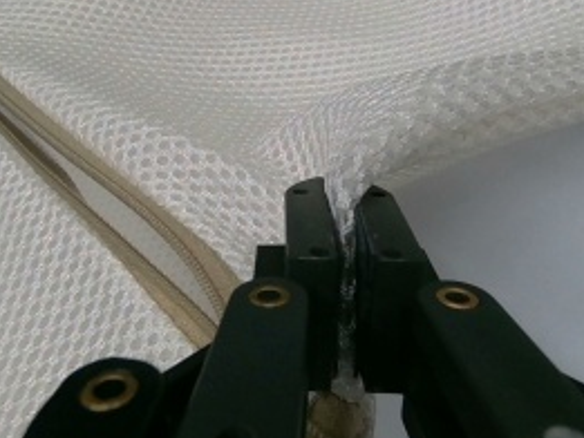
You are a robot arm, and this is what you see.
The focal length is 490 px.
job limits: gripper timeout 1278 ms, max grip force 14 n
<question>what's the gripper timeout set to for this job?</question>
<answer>the gripper timeout is set to 1278 ms.</answer>
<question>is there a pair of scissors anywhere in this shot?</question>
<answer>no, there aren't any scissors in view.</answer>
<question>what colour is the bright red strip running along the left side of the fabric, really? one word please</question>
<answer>beige</answer>
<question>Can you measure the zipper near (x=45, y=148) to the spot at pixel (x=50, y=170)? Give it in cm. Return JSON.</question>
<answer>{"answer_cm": 0.9}</answer>
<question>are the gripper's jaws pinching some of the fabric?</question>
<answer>yes, a fold of the fabric is pinched between the jaws.</answer>
